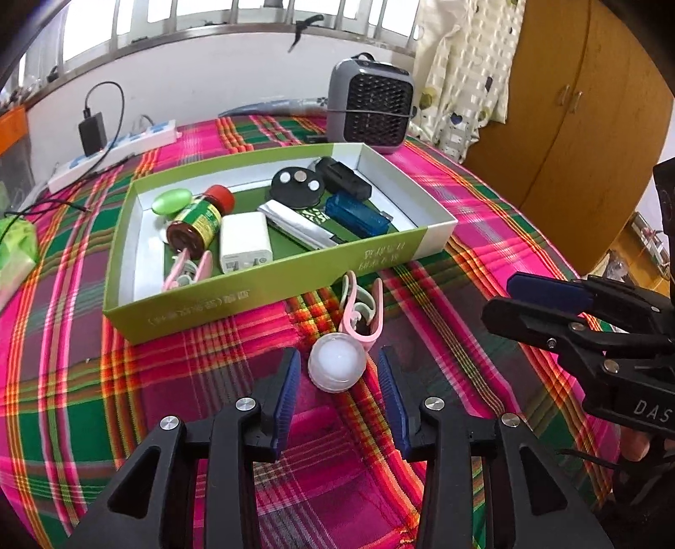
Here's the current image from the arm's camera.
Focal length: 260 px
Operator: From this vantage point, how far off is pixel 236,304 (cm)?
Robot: 13.6 cm
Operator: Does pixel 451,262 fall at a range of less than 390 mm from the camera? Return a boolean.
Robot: true
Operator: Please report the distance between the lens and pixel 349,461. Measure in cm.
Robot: 10.3 cm
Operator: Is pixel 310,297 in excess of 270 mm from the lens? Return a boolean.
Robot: false
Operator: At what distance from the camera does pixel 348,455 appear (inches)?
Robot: 4.1 in
